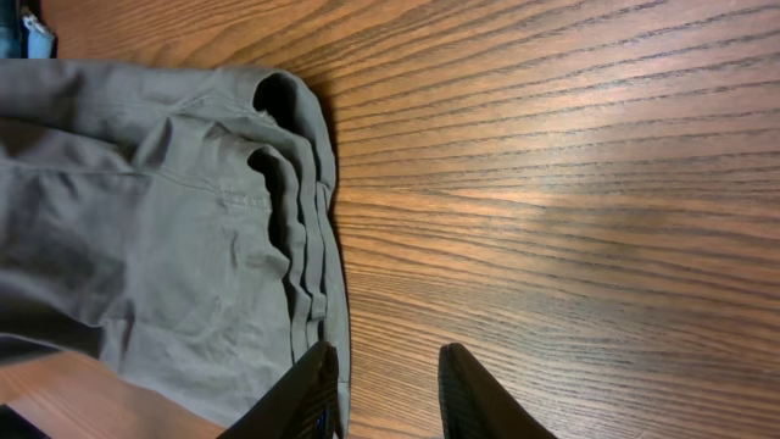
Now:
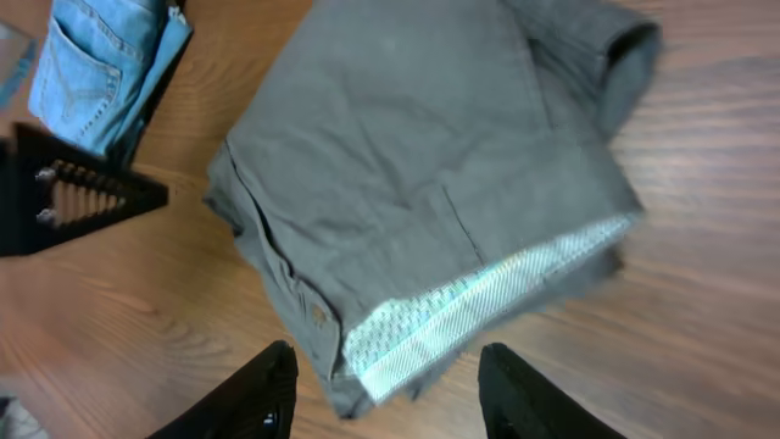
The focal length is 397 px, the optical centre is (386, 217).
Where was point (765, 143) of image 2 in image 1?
[556, 50]
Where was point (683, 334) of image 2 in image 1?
[519, 256]
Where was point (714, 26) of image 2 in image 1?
out of view
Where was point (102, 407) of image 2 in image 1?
[93, 413]
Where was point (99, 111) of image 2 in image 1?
out of view
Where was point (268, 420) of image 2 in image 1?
on the gripper
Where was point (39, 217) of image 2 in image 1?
out of view
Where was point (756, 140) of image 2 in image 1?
[548, 49]
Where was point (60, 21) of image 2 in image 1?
out of view
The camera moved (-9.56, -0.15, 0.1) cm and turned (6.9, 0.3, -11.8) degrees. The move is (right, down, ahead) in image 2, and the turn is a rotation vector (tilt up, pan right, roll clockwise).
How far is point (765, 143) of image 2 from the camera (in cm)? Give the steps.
Same point in image 1: (556, 50)
Lens distortion: small
Corrected for the turn = (556, 50) rotated by (-6.9, -0.3, 11.8) degrees = (572, 140)
Parallax in x = 572 - 765 = -193 px
Pixels from centre = 572 - 386 = 186 px
Depth = (focal length · move right - pixels from centre · move ahead) / parallax = (397 · (-9.56) - 186 · 0.1) / (-193) = (-3795.32 - 18.6) / (-193) = -3813.92 / (-193) = 19.8 cm
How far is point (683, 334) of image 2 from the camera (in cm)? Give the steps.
Same point in image 1: (519, 256)
Lens distortion: small
Corrected for the turn = (519, 256) rotated by (-6.9, -0.3, 11.8) degrees = (504, 332)
Parallax in x = 504 - 683 = -179 px
Pixels from centre = 504 - 386 = 118 px
Depth = (focal length · move right - pixels from centre · move ahead) / parallax = (397 · (-9.56) - 118 · 0.1) / (-179) = (-3795.32 - 11.8) / (-179) = -3807.12 / (-179) = 21.3 cm
